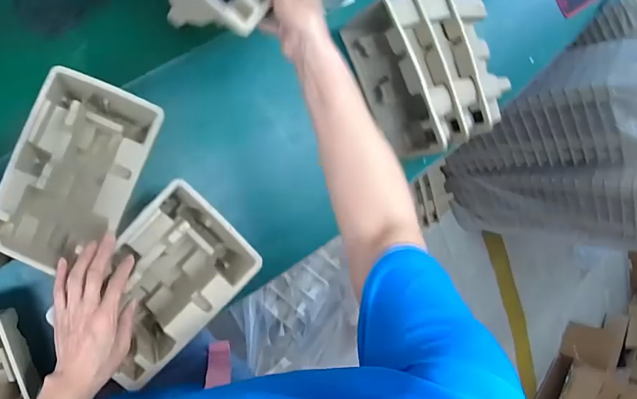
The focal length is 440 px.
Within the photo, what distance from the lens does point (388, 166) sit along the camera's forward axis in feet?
1.321

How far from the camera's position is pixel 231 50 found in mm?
605

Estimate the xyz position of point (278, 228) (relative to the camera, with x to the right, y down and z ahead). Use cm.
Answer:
(-6.0, 4.3, 64.8)

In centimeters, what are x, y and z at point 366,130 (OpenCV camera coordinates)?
(4.7, -6.3, 41.0)

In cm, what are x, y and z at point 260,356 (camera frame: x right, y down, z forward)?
(-12.5, 38.5, 102.3)

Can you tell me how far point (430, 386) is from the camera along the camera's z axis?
0.222 meters

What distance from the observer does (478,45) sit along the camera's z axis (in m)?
0.690

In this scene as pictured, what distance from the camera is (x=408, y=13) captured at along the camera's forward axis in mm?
578

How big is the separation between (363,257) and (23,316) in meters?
0.458

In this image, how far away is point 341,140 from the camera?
412 millimetres

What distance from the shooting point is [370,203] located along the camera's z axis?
0.394 meters

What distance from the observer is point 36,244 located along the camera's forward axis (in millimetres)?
452

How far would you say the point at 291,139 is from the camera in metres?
0.638
